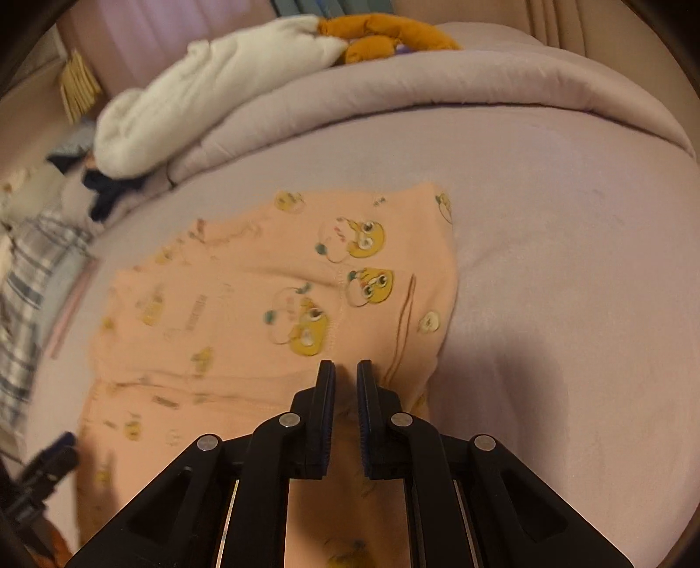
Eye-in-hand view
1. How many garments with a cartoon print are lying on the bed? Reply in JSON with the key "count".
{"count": 1}
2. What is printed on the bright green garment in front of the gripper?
The garment in front of the gripper is peach, not bright green, and it has yellow cartoon characters printed on it.
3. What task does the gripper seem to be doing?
Folding clothes on a bed
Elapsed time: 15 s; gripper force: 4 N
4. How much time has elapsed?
15 s
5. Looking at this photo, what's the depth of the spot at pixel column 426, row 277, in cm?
Roughly 14.4 centimetres
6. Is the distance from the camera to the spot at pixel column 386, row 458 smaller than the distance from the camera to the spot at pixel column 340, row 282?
Yes
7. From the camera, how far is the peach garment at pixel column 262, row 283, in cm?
Roughly 17.0 centimetres
